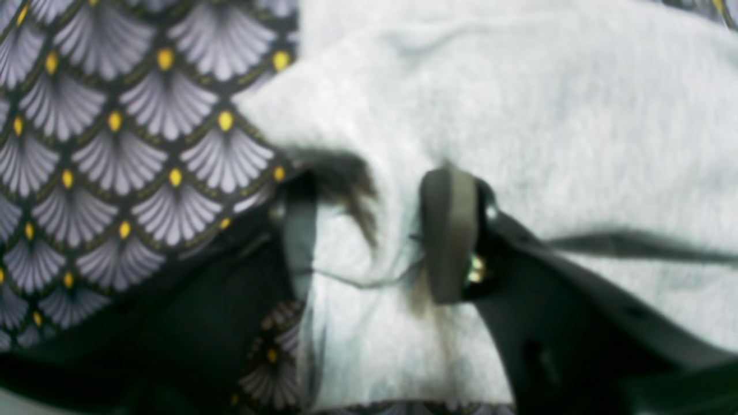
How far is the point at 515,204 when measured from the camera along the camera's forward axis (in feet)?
0.389

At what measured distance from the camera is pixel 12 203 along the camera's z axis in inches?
6.00
